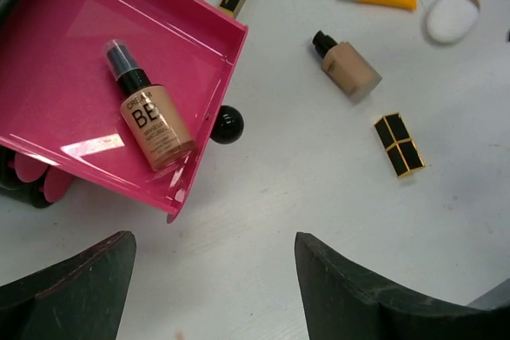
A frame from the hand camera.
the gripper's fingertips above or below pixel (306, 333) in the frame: above
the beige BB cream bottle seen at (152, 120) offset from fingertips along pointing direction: 109 mm
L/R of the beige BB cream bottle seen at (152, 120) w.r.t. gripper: left
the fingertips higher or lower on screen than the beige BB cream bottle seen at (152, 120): lower
